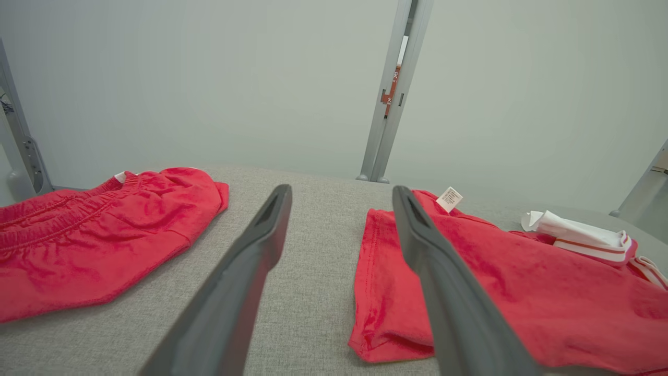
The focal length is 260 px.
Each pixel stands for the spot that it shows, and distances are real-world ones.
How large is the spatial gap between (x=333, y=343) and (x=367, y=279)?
0.236 feet

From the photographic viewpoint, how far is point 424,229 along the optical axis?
0.081 meters

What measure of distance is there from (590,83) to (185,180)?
104.7 centimetres

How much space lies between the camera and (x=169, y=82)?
65.2 centimetres

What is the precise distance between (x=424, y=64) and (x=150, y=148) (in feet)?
2.635

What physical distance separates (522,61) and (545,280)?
25.38 inches

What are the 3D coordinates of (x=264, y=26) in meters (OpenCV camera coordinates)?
(-0.164, -0.368, 0.605)

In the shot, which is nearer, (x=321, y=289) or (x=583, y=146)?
(x=321, y=289)

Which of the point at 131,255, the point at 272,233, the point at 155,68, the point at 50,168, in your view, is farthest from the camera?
the point at 50,168

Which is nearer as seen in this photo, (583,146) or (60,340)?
(60,340)

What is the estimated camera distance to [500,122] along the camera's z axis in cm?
74.5

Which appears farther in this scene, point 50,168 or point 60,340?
point 50,168

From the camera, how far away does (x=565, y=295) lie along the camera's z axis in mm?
268

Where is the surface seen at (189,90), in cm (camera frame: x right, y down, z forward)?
(-38.0, -23.6, 66.4)

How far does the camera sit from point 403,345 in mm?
202

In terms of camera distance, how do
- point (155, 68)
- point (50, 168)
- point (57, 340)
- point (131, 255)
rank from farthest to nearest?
point (50, 168) > point (155, 68) > point (131, 255) > point (57, 340)

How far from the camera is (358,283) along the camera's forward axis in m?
0.252

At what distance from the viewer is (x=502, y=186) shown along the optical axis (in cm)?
84.8

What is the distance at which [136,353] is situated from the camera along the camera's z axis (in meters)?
0.176

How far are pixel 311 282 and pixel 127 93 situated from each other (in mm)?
742

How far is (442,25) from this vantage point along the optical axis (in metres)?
0.622

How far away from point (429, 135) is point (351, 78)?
0.285 m

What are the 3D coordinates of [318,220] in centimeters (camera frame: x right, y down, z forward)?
(-2.0, 5.3, 33.8)
